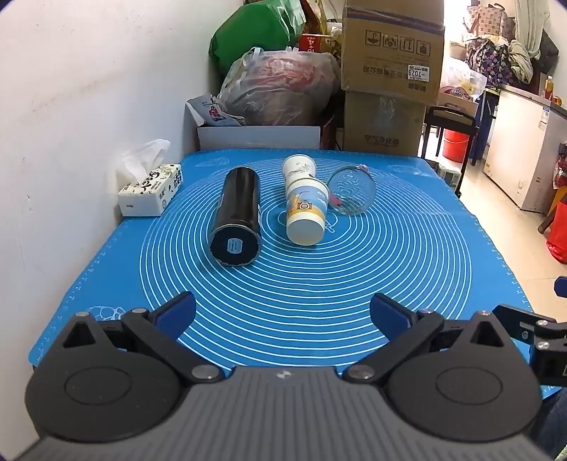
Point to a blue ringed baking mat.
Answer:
(319, 284)

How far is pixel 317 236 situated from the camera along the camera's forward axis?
0.365m

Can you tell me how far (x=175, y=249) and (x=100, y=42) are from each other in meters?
0.416

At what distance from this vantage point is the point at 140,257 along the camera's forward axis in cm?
36.2

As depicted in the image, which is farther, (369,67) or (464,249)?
(369,67)

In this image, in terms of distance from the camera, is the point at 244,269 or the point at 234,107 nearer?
the point at 244,269

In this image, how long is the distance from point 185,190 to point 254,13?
24.75 inches

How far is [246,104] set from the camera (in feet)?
2.351

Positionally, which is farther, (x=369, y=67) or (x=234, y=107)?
(x=234, y=107)

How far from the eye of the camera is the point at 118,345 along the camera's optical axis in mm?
79

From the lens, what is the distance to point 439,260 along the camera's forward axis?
34.7cm

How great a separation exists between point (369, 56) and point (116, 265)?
2.290ft

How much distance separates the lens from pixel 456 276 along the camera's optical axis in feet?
1.044

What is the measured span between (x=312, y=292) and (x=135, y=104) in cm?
51.3

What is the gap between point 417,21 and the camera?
0.433m

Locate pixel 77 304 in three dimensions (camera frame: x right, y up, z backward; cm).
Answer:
(-29.4, -10.3, -27.6)

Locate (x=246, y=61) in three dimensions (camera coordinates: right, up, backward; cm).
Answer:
(-12.3, 53.0, -70.1)

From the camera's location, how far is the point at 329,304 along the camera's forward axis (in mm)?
297

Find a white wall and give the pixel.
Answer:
(89,89)
